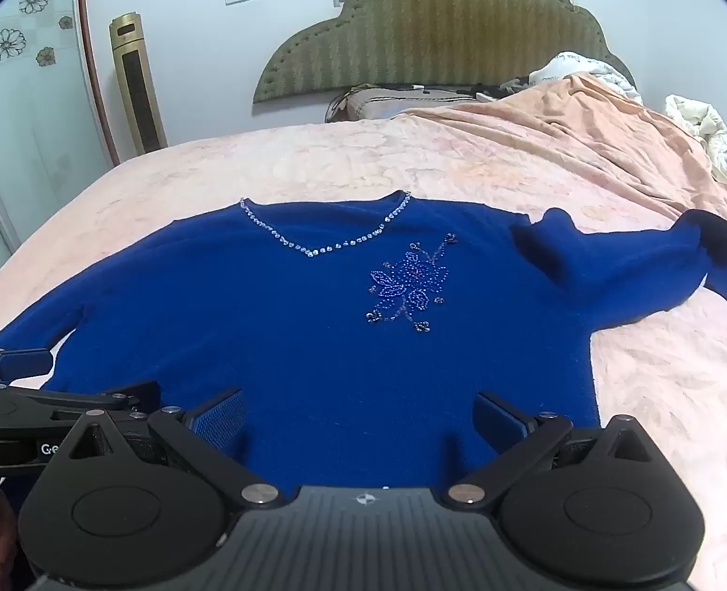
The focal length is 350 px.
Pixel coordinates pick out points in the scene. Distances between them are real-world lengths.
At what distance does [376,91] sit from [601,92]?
2.816ft

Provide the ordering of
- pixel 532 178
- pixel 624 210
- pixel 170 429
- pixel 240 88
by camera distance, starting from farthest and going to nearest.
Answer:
1. pixel 240 88
2. pixel 532 178
3. pixel 624 210
4. pixel 170 429

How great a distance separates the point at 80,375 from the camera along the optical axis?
0.214m

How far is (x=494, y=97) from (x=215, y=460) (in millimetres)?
1340

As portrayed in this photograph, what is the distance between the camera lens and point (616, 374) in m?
0.188

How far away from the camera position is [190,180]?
523 mm

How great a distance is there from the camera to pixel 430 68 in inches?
52.18

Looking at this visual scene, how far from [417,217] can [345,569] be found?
0.330 meters

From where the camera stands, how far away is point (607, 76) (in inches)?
24.82

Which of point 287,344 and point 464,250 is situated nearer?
point 287,344

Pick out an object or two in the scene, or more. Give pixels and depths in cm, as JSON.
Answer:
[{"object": "green padded headboard", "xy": [429, 43], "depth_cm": 124.0}, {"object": "pink plush bedspread", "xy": [321, 152], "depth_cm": 55.4}]

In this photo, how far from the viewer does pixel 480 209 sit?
1.165 ft

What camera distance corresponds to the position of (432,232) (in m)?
0.328

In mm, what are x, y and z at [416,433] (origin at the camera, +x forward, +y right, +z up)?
(178, 29, -75)

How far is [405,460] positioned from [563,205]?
1.160ft

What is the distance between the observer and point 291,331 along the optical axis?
0.244 metres

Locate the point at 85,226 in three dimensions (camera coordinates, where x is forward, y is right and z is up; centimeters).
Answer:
(45.1, -47.3, 12.2)

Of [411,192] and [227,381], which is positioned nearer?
[227,381]
